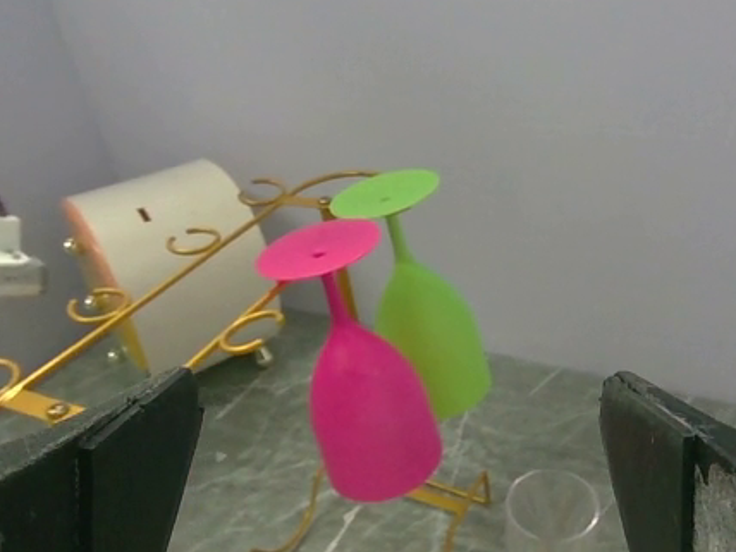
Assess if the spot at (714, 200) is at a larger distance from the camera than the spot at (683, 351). no
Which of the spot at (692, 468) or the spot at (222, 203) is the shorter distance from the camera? spot at (692, 468)
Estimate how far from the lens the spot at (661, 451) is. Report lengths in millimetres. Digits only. 105
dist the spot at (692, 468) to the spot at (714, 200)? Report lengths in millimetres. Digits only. 588
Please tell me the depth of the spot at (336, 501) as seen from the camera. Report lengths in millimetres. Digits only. 674
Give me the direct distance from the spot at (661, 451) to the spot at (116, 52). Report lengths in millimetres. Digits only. 930
